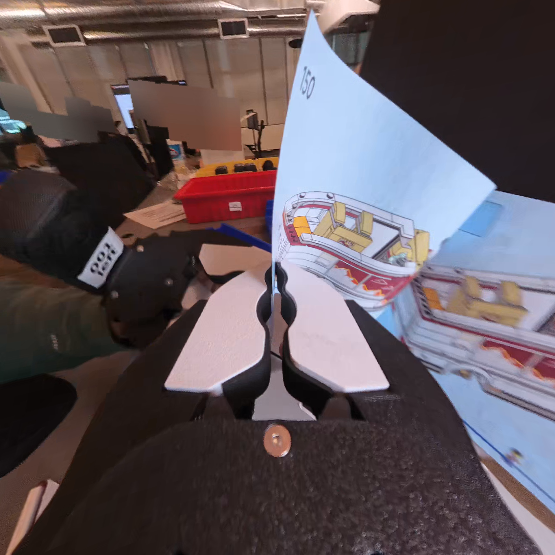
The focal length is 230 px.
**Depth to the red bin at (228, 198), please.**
~781 millimeters

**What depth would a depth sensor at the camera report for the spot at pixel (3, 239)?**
~100 millimeters

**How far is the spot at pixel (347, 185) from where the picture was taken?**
~115 millimeters

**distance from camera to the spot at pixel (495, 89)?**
~132 millimeters

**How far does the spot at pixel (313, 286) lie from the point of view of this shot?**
~104 millimeters

